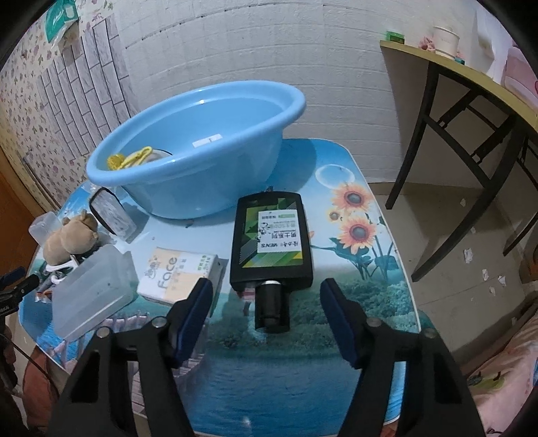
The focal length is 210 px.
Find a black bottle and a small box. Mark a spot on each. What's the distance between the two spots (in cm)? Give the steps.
Black bottle: pixel (271, 258), depth ~ 14.8 cm
Small box: pixel (172, 272), depth ~ 14.7 cm
Offset in the image plane ~ 7.8 cm
Depth offset = 14.8 - 14.7 = 0.1 cm
Distance = sqrt(offset in the image plane**2 + depth offset**2) = sqrt(7.8**2 + 0.1**2) = 7.8 cm
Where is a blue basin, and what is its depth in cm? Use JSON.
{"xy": [208, 120], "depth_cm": 29.1}
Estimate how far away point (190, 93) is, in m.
0.268
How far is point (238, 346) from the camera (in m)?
0.129
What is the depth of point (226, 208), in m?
0.203
